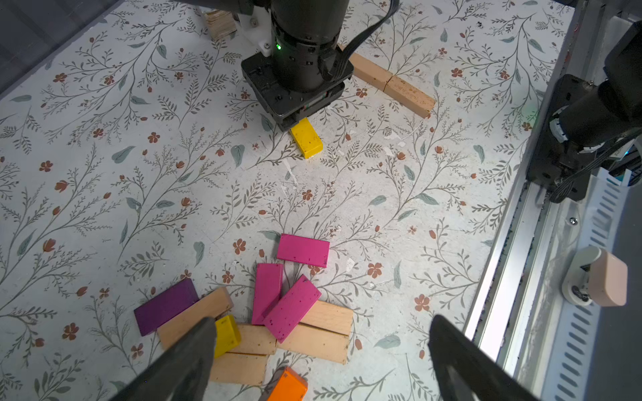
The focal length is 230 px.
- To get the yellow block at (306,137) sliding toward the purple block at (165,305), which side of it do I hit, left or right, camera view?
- right
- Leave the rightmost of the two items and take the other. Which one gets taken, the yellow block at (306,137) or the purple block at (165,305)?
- the purple block
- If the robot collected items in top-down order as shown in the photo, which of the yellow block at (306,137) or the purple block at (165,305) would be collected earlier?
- the yellow block
